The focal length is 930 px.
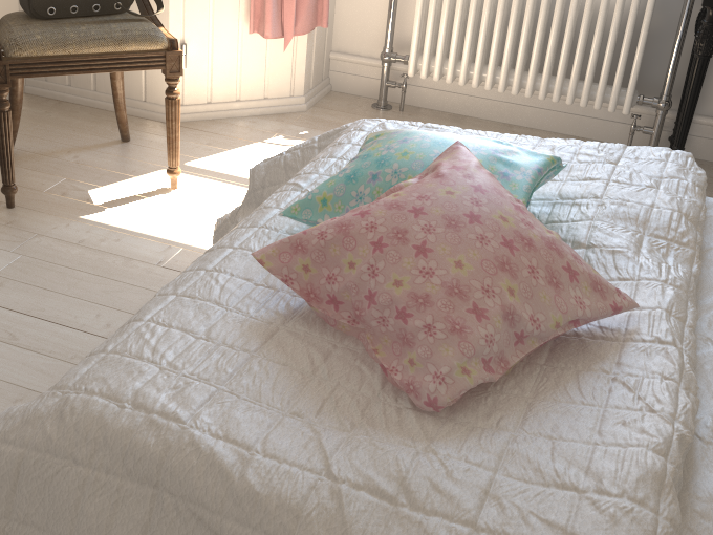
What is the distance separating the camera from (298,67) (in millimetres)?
3333

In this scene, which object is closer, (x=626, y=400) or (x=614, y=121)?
(x=626, y=400)

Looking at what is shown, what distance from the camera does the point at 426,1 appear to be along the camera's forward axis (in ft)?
10.8

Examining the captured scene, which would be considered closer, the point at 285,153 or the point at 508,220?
the point at 508,220

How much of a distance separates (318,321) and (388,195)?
0.72 ft

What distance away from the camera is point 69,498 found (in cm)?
99

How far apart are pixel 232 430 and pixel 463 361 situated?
0.27m

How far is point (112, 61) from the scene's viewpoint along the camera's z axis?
246 cm

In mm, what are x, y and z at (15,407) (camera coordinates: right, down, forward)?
(-396, 162, 1063)

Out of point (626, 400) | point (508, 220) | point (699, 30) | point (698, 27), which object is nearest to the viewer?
point (626, 400)

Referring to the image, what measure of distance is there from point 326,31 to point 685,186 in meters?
2.11

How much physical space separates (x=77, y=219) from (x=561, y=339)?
1640 millimetres

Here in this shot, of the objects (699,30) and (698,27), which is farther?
(698,27)

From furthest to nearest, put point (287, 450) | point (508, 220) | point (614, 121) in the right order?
point (614, 121) → point (508, 220) → point (287, 450)

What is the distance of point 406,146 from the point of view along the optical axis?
146 centimetres

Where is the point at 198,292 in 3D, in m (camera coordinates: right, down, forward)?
(-0.22, 0.03, 1.26)

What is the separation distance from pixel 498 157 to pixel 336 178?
0.26 metres

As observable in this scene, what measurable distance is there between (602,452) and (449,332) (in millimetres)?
209

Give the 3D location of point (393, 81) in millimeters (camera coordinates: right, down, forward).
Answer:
(140, -702, 3466)

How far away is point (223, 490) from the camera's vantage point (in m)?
0.95

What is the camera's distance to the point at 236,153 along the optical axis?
9.85ft

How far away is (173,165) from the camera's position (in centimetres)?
268

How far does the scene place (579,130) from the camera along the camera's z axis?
134 inches
